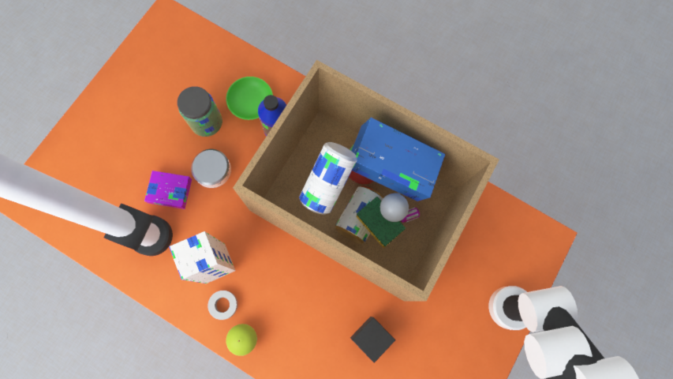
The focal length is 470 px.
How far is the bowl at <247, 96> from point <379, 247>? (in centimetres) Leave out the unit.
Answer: 47.5
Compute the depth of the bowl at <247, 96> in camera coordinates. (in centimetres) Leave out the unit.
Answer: 113.5
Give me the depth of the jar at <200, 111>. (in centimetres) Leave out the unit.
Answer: 99.8
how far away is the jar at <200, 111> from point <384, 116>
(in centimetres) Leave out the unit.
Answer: 38.8
